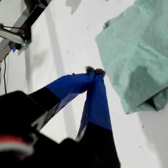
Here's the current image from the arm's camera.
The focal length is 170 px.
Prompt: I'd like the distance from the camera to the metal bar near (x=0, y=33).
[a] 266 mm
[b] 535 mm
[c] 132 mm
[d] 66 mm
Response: [b] 535 mm

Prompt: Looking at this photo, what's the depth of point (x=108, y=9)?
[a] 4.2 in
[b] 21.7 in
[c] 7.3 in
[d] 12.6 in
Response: [d] 12.6 in

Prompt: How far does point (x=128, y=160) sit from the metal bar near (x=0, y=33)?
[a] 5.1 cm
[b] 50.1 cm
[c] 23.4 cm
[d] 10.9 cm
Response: [b] 50.1 cm

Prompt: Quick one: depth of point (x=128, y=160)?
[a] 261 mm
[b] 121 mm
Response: [a] 261 mm

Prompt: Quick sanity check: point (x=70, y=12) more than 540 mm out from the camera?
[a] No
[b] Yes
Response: [a] No

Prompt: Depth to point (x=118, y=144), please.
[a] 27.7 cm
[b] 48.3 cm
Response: [a] 27.7 cm

